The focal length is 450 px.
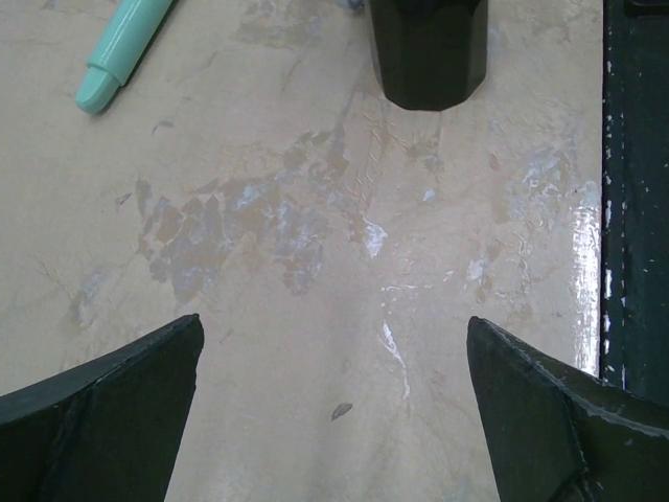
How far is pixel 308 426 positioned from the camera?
0.267 m

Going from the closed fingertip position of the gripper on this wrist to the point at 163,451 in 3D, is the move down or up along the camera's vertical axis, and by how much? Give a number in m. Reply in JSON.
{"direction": "down", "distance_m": 0.027}

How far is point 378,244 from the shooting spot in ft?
0.978

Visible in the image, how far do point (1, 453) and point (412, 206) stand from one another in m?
0.263

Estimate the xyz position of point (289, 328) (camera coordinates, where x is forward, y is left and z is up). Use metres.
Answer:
(0.292, 0.029, -0.050)

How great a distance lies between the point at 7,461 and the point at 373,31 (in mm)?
294

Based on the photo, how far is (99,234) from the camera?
0.354m

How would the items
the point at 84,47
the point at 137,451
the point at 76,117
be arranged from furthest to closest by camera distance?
the point at 84,47 > the point at 76,117 > the point at 137,451

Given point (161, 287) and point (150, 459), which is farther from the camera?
point (161, 287)

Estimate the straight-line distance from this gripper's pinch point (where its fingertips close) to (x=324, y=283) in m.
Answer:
0.149

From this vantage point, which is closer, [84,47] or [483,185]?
[483,185]

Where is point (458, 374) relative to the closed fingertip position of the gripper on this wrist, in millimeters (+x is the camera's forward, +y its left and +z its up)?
(109, -72, -47)

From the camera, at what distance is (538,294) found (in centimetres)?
26.2

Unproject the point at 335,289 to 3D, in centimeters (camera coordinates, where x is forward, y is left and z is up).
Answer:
(29.4, -0.1, -2.5)

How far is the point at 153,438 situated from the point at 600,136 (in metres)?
0.308

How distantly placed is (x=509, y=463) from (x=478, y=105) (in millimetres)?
270

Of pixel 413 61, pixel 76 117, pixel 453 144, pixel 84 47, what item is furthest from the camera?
pixel 84 47

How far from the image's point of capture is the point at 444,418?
0.823 ft

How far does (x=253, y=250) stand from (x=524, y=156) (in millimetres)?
196

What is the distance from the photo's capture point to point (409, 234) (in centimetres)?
29.5

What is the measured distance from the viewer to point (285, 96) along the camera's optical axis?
361 mm

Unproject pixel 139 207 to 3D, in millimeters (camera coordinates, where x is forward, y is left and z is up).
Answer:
(355, 150, 34)

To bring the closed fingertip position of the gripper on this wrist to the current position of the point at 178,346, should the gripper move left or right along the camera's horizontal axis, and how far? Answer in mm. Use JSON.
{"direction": "left", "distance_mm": 44}

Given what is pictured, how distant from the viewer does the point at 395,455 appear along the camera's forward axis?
250 millimetres

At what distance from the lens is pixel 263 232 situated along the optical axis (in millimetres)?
321

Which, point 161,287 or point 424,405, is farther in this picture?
point 161,287

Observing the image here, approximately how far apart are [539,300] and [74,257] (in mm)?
335
